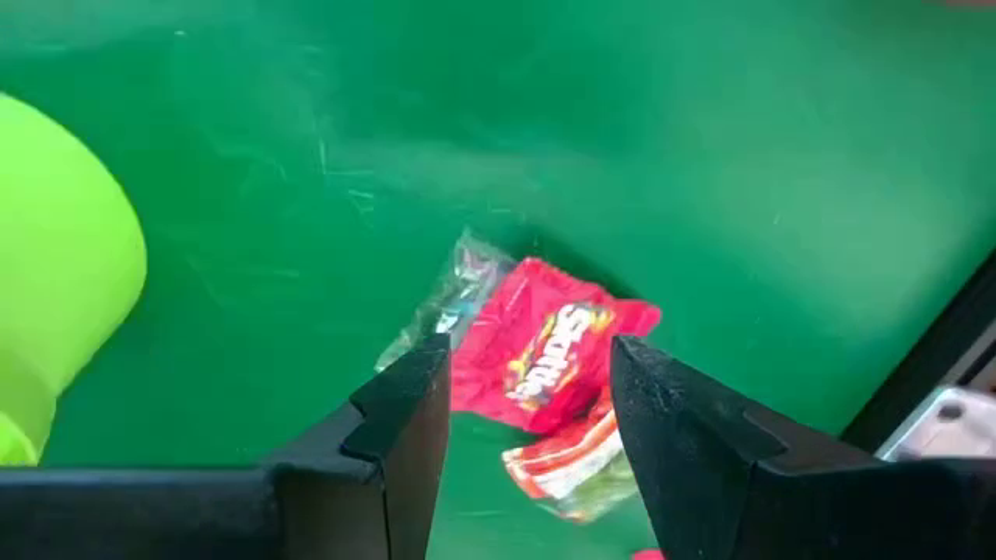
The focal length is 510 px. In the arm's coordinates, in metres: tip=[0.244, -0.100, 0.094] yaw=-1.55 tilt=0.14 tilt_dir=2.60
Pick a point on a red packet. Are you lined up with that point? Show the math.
Red packet: pixel (543, 357)
Where the gripper would land: (542, 207)
Error right in the image ≈ 0.003 m
Error up in the image ≈ -0.062 m
Image right, in the arm's axes = (cos(yaw), sin(yaw)) = (cos(-1.55), sin(-1.55)) = (0.021, -1.000)
Image up, in the arm's axes = (-sin(yaw), cos(yaw)) = (1.000, 0.021)
Move = error right × image right + error up × image up = 0.003 × (0.021, -1.000) + (-0.062) × (1.000, 0.021) = (-0.062, -0.004) m
Target = tip + move = (0.244, -0.100) + (-0.062, -0.004) = (0.182, -0.104) m
Distance to move = √((-0.062)² + (-0.004)²) = 0.062 m
Lined up (within 0.02 m)? 0.062 ≥ 0.02, so no
